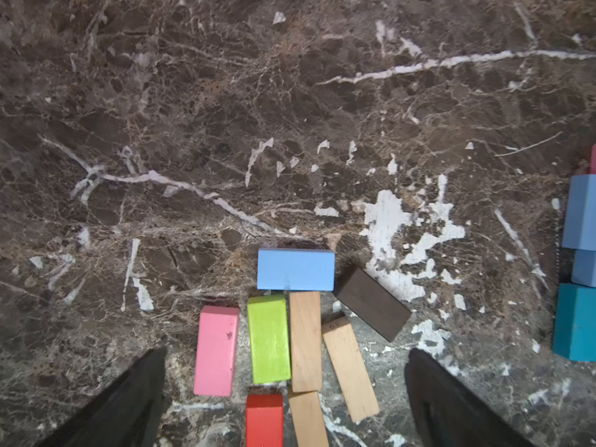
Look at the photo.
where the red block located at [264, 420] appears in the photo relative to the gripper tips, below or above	below
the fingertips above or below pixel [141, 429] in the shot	above
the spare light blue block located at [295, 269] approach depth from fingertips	0.097 m
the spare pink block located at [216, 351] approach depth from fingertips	0.068 m
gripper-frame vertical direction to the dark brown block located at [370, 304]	down
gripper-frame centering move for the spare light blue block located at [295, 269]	right 0.007 m, down 0.033 m
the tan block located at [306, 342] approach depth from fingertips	0.075 m
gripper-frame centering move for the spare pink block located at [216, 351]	left 0.054 m, down 0.084 m
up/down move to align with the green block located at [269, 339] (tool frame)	down 0.078 m
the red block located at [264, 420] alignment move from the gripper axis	left 0.017 m, down 0.133 m
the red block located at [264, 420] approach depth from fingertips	0.049 m
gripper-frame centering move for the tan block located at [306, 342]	right 0.015 m, down 0.082 m
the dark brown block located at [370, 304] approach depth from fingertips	0.089 m
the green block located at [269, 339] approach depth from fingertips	0.074 m
